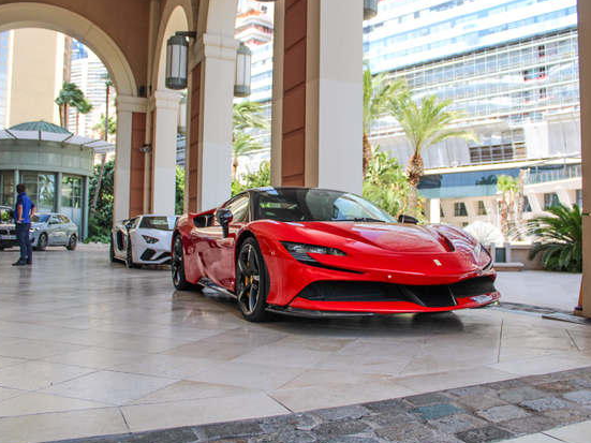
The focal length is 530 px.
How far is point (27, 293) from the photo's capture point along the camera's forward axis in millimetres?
6140

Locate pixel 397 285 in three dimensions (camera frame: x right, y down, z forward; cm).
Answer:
(68, 43, 354)

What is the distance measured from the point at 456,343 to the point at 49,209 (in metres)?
26.8

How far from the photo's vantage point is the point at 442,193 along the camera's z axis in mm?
66529

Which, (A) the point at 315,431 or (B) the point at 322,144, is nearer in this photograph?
(A) the point at 315,431

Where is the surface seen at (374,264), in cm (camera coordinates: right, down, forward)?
(52, 28, 349)

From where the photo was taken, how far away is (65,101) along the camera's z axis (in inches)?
1861

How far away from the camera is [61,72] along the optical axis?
258 feet

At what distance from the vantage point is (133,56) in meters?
18.0

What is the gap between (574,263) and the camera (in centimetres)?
1126

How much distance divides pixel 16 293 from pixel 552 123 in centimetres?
6367

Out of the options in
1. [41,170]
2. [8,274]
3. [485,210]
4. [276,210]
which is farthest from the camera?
[485,210]

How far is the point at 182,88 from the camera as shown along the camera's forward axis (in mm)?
12816

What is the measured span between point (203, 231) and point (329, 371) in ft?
10.4

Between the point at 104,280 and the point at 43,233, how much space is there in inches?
436

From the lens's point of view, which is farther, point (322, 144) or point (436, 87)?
point (436, 87)

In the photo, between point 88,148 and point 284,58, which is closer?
point 284,58

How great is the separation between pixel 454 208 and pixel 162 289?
2553 inches

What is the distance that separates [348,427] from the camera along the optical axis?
1.92 m

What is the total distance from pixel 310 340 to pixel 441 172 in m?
65.1

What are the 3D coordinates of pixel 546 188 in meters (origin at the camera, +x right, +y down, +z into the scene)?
(26.29, -3.48, 55.08)

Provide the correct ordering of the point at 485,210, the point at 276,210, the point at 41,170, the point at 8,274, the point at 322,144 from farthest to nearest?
1. the point at 485,210
2. the point at 41,170
3. the point at 8,274
4. the point at 322,144
5. the point at 276,210

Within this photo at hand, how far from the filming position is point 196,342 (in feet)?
11.4
